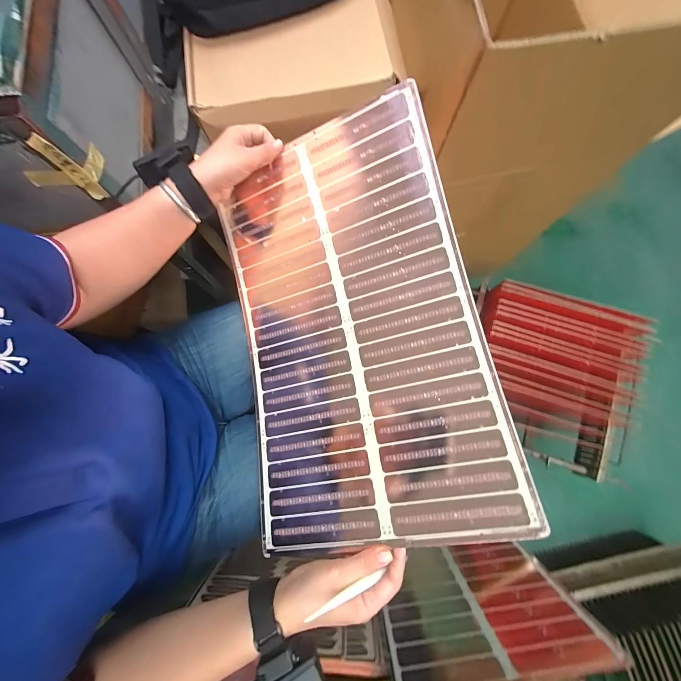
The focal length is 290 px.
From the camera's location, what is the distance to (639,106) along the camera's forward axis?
0.42 m

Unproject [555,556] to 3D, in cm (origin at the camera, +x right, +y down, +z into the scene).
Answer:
(57.9, 58.3, 78.0)

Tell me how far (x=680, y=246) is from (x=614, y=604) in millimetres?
1386

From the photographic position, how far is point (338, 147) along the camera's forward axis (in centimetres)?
38.1

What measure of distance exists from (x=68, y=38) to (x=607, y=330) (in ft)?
3.34

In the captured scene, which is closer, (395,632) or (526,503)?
(526,503)

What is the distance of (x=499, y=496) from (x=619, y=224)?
4.531 feet

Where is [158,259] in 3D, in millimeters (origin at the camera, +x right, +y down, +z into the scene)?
(-231, -103, 368)

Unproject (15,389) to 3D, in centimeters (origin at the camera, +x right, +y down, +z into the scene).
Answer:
(-21.7, 3.3, 19.4)

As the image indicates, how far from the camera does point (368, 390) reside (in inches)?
14.49

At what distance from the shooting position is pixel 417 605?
0.49 meters

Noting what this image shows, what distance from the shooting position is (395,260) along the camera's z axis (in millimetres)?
375

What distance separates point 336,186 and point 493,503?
420 millimetres

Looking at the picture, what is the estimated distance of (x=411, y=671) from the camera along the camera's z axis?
1.310 ft

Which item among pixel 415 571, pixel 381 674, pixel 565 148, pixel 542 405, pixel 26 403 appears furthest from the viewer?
pixel 542 405

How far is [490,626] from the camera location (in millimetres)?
446

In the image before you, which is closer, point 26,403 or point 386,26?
point 26,403

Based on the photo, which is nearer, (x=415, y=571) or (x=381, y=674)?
(x=381, y=674)

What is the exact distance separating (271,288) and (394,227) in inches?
7.71

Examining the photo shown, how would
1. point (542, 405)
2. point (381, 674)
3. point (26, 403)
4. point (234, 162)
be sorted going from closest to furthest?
point (26, 403)
point (234, 162)
point (381, 674)
point (542, 405)

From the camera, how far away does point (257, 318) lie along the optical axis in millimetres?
435

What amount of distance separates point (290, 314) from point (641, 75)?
548 mm

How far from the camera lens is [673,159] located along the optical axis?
1.11 meters
